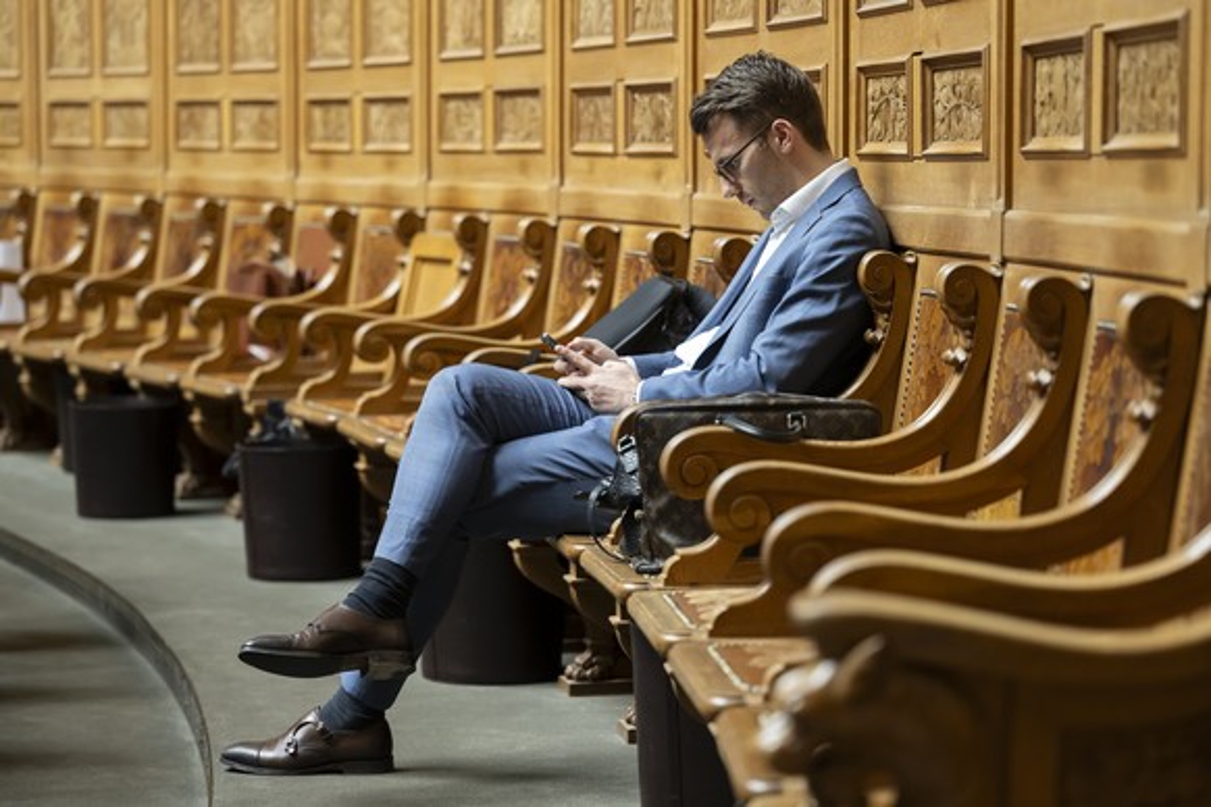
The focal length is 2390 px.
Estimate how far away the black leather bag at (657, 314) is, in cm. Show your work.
Edges: (584, 335), (715, 299)
True size ≈ 27.8 cm
Size in pixels = √((715 - 584)² + (335 - 299)²) = 136 px
Depth = focal length · true size / size in pixels = 2390 · 27.8 / 136 = 488.5 cm
